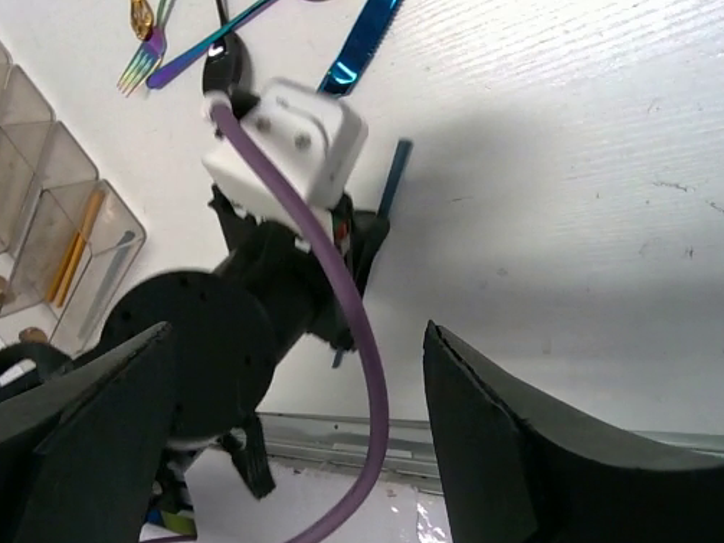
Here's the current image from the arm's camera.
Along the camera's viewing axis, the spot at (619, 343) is 33.5 cm out.
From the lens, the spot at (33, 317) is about 63.4 cm away.
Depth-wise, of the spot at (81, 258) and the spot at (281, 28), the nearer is the spot at (281, 28).
